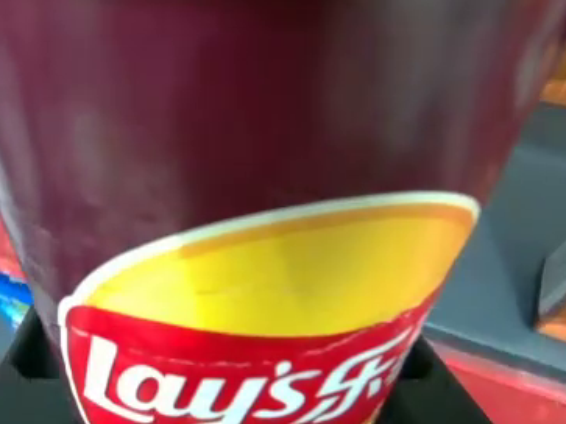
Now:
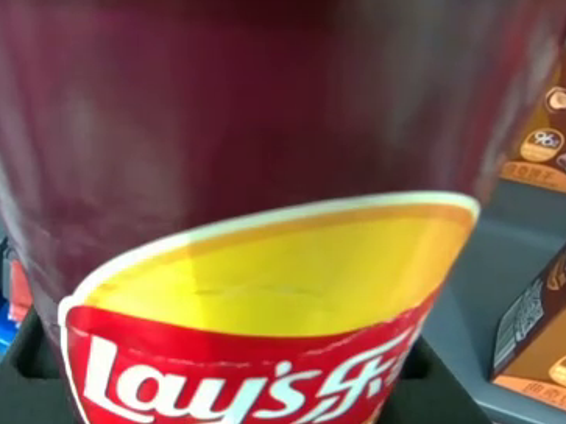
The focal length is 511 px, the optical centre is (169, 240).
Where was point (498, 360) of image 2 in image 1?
[545, 306]
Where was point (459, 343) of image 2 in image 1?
[496, 288]
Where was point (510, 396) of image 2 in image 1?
[557, 348]
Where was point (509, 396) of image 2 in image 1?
[555, 348]
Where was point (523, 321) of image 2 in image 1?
out of view
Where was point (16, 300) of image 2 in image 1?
out of view
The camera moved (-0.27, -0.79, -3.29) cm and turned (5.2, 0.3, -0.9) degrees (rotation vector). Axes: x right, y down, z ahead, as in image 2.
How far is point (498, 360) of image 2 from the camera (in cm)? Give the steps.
Match in image 1: (545, 306)
Lens distortion: small
Corrected for the turn = (545, 306) rotated by (-5.2, -0.3, 0.9) degrees = (546, 359)
Shift in x = 546 - 498 = 48 px
Pixels from centre = 546 - 169 = 377 px
Depth = (focal length * move right - pixels from centre * move ahead) / shift = (511 * (-0.27) - 377 * (-3.29)) / 48 = (-137.97 - (-1240.33)) / 48 = 1102.36 / 48 = 23.0 cm
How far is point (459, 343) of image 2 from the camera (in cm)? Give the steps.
Match in image 1: (496, 288)
Lens distortion: small
Corrected for the turn = (496, 288) rotated by (-5.2, -0.3, 0.9) degrees = (495, 340)
Shift in x = 495 - 459 = 36 px
Pixels from centre = 495 - 169 = 326 px
Depth = (focal length * move right - pixels from centre * move ahead) / shift = (511 * (-0.27) - 326 * (-3.29)) / 36 = (-137.97 - (-1072.54)) / 36 = 934.57 / 36 = 26.0 cm
